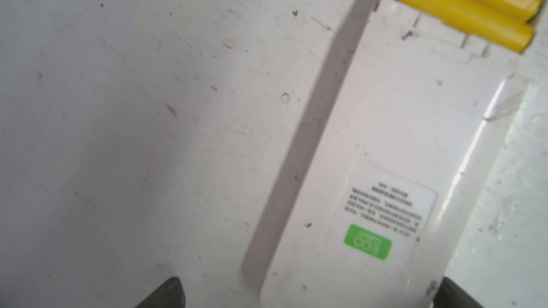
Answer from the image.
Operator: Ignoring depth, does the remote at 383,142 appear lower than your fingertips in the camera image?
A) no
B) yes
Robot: A
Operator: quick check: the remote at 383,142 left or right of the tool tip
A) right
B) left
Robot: A
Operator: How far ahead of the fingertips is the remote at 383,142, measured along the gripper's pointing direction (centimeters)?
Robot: 1.1 cm
